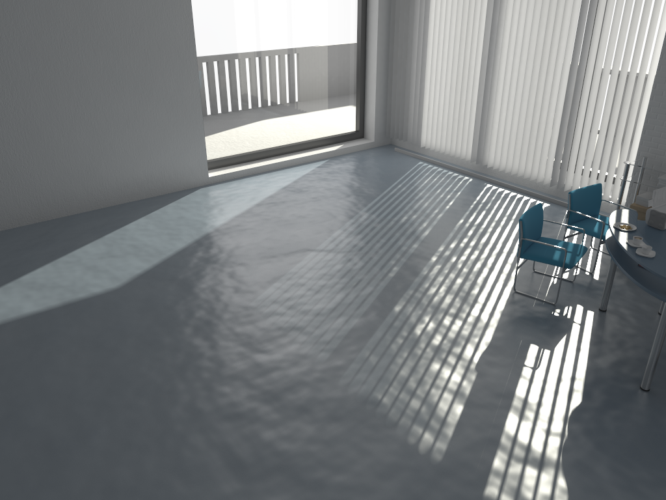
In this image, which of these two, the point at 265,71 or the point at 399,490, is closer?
the point at 399,490

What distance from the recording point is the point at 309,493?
3254mm

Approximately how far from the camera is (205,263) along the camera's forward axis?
579 cm

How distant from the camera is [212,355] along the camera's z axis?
4419mm

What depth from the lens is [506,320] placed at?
15.9 ft

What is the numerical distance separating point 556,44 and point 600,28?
1.79 feet

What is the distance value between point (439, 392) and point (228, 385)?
58.5 inches

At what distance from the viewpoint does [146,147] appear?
7221mm

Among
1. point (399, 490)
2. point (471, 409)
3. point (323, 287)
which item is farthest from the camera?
point (323, 287)

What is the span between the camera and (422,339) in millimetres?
4602

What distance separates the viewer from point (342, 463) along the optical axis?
3.45 m

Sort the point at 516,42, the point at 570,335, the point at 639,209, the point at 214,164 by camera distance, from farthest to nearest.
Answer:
the point at 214,164 → the point at 516,42 → the point at 639,209 → the point at 570,335

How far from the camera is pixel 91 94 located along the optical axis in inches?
260

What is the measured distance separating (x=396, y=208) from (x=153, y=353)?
146 inches

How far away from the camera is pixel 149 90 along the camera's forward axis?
7002mm

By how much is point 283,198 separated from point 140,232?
73.3 inches

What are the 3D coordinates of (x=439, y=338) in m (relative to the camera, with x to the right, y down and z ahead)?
(0.86, 0.71, 4.62)

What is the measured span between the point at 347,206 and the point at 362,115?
289 centimetres

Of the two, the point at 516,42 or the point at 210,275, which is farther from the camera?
the point at 516,42

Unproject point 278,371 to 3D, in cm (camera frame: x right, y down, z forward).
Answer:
(-40, 89, 424)

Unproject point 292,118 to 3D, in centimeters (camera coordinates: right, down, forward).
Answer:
(-62, -201, 878)

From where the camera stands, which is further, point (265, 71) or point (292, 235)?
point (265, 71)

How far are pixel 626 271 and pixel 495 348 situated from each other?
1.10m
